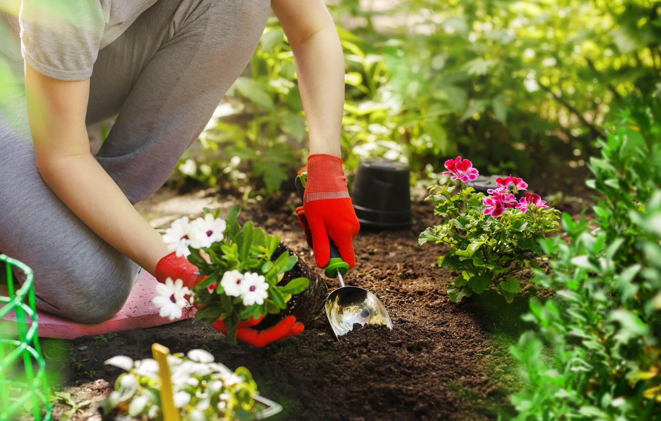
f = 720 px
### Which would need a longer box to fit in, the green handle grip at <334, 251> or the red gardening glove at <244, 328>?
red gardening glove

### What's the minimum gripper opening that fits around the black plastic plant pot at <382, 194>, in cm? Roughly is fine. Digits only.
11

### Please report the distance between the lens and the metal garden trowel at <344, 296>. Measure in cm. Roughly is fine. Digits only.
104

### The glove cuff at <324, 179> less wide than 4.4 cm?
nope

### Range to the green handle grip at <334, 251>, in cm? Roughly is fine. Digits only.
104

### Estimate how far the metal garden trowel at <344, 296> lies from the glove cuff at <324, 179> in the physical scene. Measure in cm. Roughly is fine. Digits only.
17

